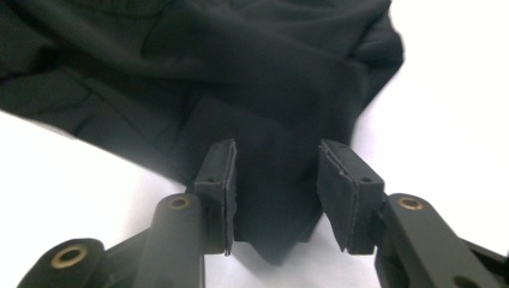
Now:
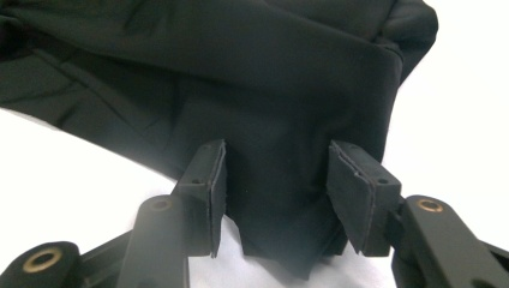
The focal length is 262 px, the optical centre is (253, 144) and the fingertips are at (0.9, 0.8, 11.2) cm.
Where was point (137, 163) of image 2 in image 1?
[141, 167]
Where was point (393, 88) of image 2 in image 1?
[360, 100]
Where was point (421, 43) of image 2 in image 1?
[390, 63]
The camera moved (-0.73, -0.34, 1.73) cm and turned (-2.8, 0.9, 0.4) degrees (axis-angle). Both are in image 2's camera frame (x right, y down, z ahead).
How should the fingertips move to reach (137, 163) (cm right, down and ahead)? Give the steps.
Same point in image 1: (141, 167)
Lens distortion: small
Without the rotation = (141, 167) rotated by (2.8, -0.9, -0.4) degrees = (137, 155)
Disparity in y = 155 − 163 = -8 px, too small to triangulate
Depth by eye ≈ 11.9 cm
Right of the camera = (x − centre x) × depth ÷ focal length = (137 − 253) × 11.9 ÷ 262 = -5.3 cm
Down from the camera = (y − centre y) × depth ÷ focal length = (163 − 144) × 11.9 ÷ 262 = 0.9 cm
Offset = (right, down, depth) − fingertips = (-5.3, 0.9, 11.9) − (0.9, 0.8, 11.2) = (-6.2, 0.1, 0.7) cm
Between the fingers? no
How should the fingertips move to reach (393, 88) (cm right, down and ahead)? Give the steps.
Same point in image 1: (360, 100)
Lens distortion: small
Without the rotation = (360, 100) rotated by (2.8, -0.9, -0.4) degrees = (356, 86)
Disparity in x = 356 − 393 = -37 px
Pixels from centre = 356 − 253 = 103 px
Depth = (focal length × move right − pixels from centre × move ahead) ÷ disparity = (262 × (-0.73) − 103 × 1.73) ÷ (-37) = (-191.26 − 178.19) ÷ (-37) = -369.45 ÷ (-37) = 10.0 cm
Right of the camera = (x − centre x) × depth ÷ focal length = (393 − 253) × 10.0 ÷ 262 = 5.3 cm
Down from the camera = (y − centre y) × depth ÷ focal length = (88 − 144) × 10.0 ÷ 262 = -2.1 cm
Offset = (right, down, depth) − fingertips = (5.3, -2.1, 10.0) − (0.9, 0.8, 11.2) = (4.4, -2.9, -1.2) cm
Between the fingers? no
